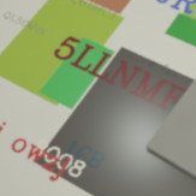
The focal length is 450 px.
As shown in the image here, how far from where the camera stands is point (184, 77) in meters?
0.401

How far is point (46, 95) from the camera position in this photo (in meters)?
0.421

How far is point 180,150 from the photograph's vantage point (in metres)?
0.360

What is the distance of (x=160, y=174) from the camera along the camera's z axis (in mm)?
360

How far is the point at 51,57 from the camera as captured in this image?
442 millimetres
